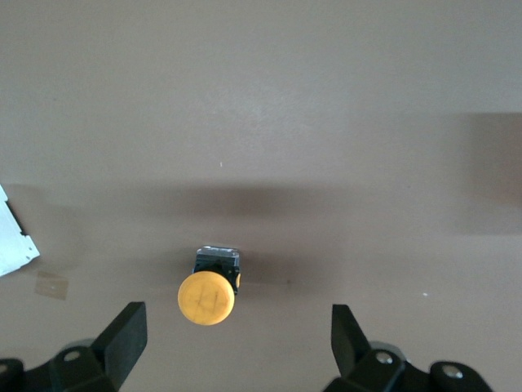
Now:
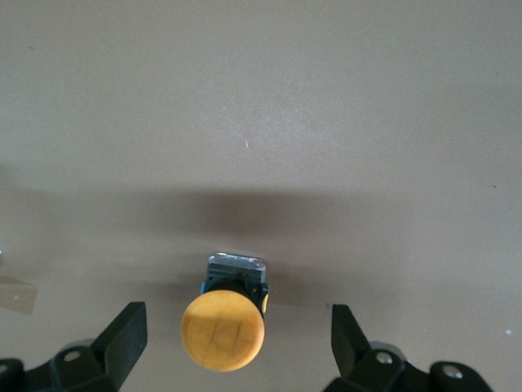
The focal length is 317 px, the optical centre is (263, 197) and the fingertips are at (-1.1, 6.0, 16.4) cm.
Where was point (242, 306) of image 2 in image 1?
[218, 280]
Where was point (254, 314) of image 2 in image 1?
[226, 285]
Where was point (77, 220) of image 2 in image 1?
[96, 226]
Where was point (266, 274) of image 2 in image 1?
[239, 260]
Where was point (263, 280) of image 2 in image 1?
[237, 264]
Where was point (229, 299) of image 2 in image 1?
[209, 276]
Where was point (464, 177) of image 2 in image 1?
[385, 180]
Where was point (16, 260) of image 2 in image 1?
[52, 260]
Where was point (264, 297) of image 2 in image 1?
[237, 276]
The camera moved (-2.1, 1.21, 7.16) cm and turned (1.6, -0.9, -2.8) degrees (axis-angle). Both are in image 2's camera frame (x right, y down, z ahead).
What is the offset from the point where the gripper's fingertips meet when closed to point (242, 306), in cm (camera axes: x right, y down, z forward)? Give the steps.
Match in image 1: (218, 280)
Lens distortion: small
Without the rotation = (218, 280) rotated by (-1.6, 0.9, 2.8) degrees = (219, 287)
Parallax in x = 219 - 242 = -23 px
Pixels from centre = 219 - 263 = -44 px
Depth = (focal length * move right - pixels from centre * move ahead) / parallax = (317 * (-2.1) - (-44) * 7.16) / (-23) = (-665.7 - (-315.04)) / (-23) = -350.66 / (-23) = 15.2 cm
Right of the camera = (x - centre x) * depth / focal length = (242 - 263) * 15.2 / 317 = -1.0 cm
Down from the camera = (y - centre y) * depth / focal length = (306 - 197) * 15.2 / 317 = 5.2 cm
Offset = (right, down, depth) - fingertips = (-1.0, 5.2, 15.2) - (-1.1, 6.0, 16.4) = (0.1, -0.8, -1.2) cm
Between the fingers? yes
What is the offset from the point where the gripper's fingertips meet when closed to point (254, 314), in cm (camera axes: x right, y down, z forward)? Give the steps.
Match in image 1: (226, 285)
Lens distortion: small
Without the rotation = (226, 285) rotated by (-1.6, 0.9, 2.8) degrees = (226, 293)
Parallax in x = 226 - 254 = -28 px
Pixels from centre = 226 - 263 = -37 px
Depth = (focal length * move right - pixels from centre * move ahead) / parallax = (317 * (-2.1) - (-37) * 7.16) / (-28) = (-665.7 - (-264.92)) / (-28) = -400.78 / (-28) = 14.3 cm
Right of the camera = (x - centre x) * depth / focal length = (254 - 263) * 14.3 / 317 = -0.4 cm
Down from the camera = (y - centre y) * depth / focal length = (314 - 197) * 14.3 / 317 = 5.3 cm
Offset = (right, down, depth) - fingertips = (-0.4, 5.3, 14.3) - (-1.1, 6.0, 16.4) = (0.7, -0.7, -2.1) cm
Between the fingers? yes
